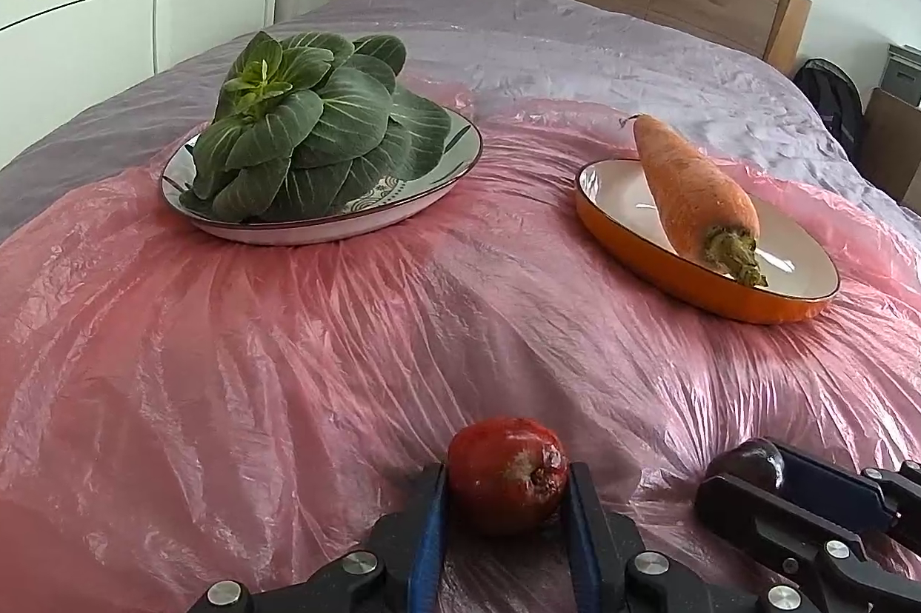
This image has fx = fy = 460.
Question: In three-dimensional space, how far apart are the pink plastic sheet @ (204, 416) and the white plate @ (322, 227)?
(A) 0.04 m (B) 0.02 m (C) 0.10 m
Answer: C

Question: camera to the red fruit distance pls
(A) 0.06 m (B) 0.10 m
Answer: B

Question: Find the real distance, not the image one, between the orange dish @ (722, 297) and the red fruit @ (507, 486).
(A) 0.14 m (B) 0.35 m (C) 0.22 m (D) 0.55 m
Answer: A

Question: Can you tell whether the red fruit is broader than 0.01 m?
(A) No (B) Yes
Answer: B

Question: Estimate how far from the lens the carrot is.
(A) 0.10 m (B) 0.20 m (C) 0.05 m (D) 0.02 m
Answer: B

